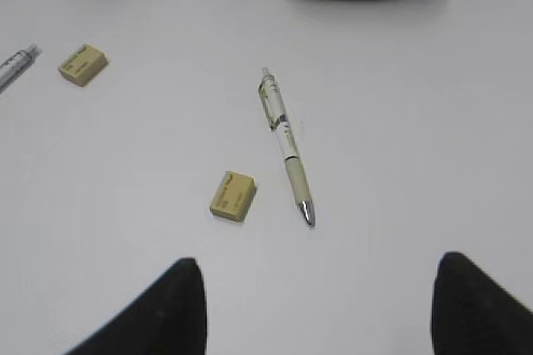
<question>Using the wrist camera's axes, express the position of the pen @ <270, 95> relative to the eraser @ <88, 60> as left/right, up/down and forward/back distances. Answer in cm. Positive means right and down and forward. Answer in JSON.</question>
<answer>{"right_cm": 14.8, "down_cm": 3.0, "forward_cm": -1.3}</answer>
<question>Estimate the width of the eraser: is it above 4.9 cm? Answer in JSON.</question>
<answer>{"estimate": false}</answer>
